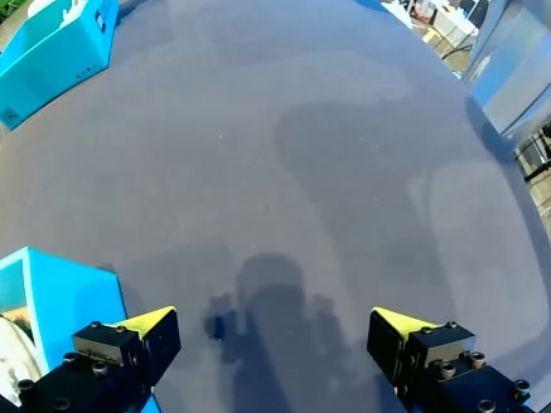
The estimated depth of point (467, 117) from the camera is 14.0 inches.
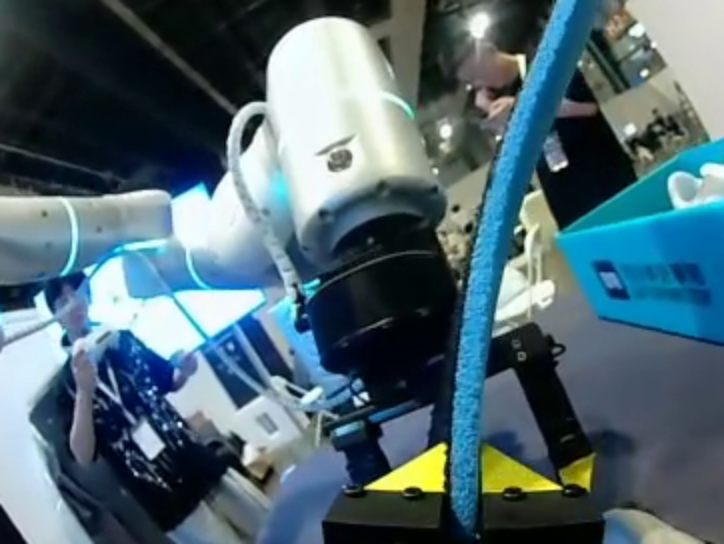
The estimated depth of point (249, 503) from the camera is 47.5 inches.
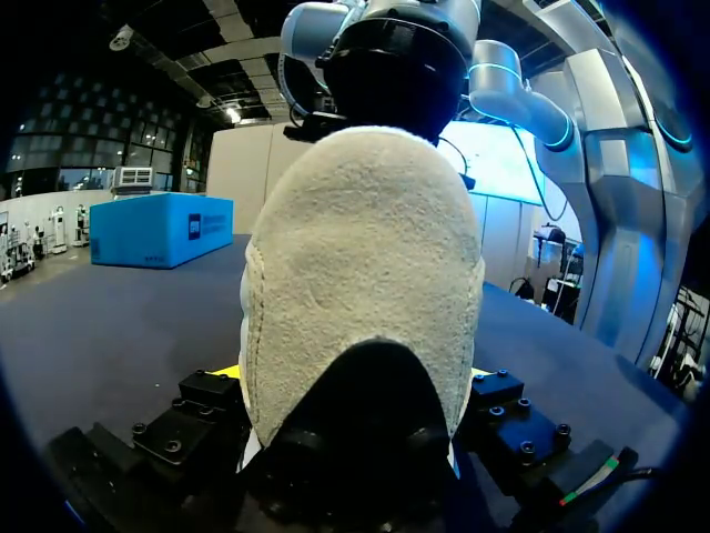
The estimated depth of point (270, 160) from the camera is 86.7 inches.
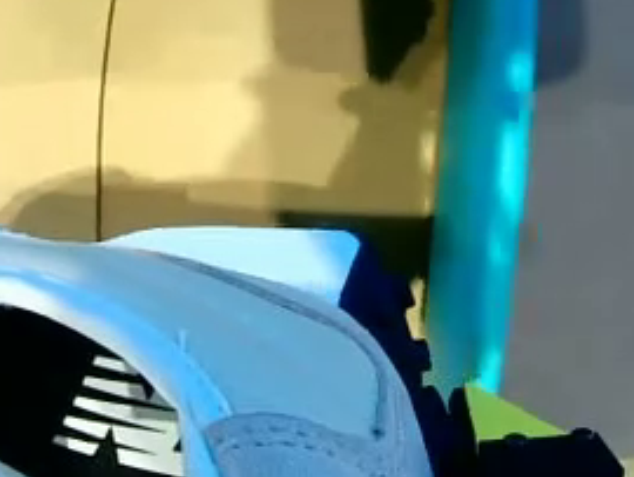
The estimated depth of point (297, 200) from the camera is 11.2 inches.
